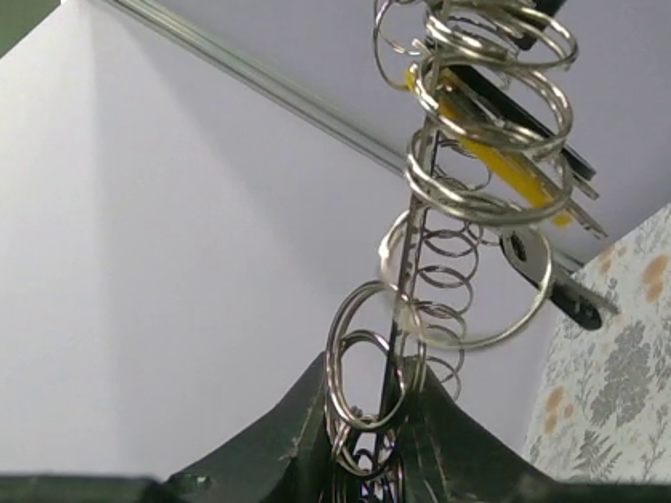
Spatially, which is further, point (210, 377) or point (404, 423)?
point (210, 377)

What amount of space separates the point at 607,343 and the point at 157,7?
0.851 m

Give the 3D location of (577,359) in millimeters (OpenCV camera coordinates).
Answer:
(336, 150, 838)

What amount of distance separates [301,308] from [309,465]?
2.638ft

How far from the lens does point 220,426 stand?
2.537ft

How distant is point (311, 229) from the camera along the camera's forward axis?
3.131ft

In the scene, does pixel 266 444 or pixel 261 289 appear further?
pixel 261 289

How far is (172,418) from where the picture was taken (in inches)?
29.99

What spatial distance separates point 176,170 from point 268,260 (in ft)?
0.618

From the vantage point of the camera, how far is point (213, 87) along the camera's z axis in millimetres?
1025

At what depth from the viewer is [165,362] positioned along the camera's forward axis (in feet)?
2.603

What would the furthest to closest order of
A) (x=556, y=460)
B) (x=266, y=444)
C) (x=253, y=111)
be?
(x=253, y=111), (x=556, y=460), (x=266, y=444)

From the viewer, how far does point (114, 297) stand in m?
0.815

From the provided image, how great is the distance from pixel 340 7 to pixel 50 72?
43.0 cm

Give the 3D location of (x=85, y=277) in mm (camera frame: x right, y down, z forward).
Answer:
(-318, 35, 815)

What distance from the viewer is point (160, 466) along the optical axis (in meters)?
0.731

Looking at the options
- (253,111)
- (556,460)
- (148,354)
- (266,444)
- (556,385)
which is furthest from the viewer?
(253,111)

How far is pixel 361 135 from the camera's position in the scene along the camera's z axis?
1044mm

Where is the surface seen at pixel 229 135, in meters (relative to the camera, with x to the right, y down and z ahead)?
(-0.162, -0.178, 0.991)

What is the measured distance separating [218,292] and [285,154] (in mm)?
268

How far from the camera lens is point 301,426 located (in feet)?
0.314

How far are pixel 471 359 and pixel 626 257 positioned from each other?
269 mm

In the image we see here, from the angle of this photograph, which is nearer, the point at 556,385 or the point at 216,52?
the point at 556,385
